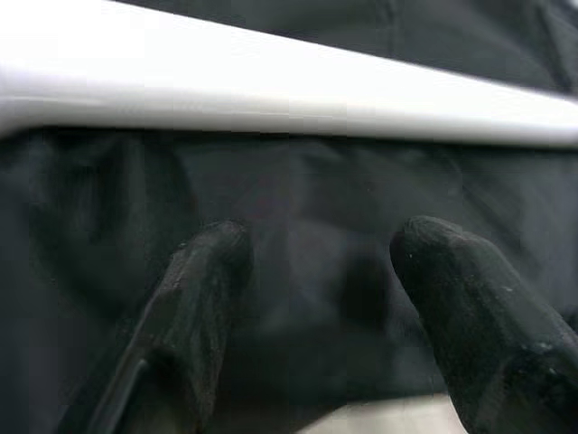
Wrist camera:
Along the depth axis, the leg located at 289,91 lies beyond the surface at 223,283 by 4.3 cm.
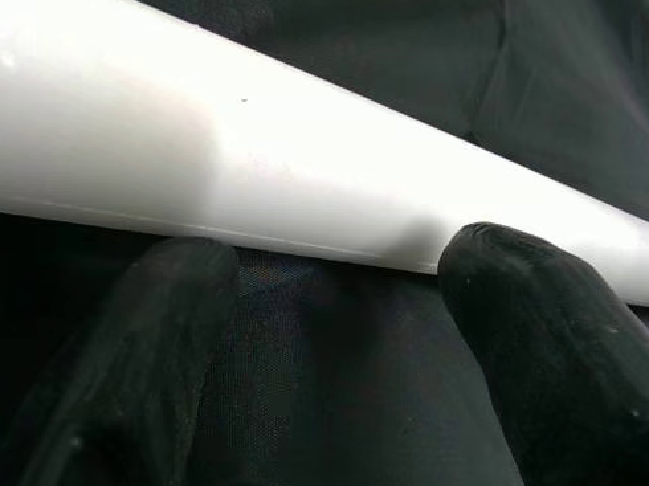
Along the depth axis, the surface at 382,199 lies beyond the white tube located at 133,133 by 2.8 cm.
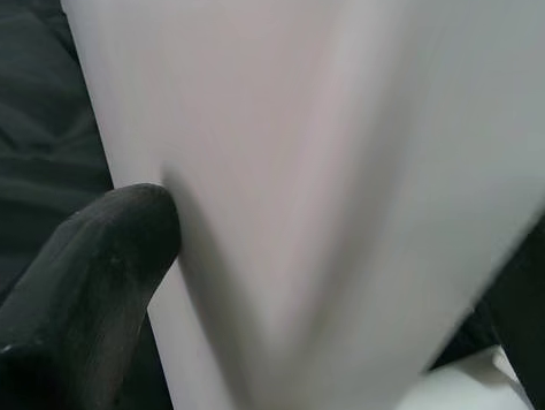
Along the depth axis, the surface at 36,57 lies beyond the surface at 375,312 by 33.9 cm.
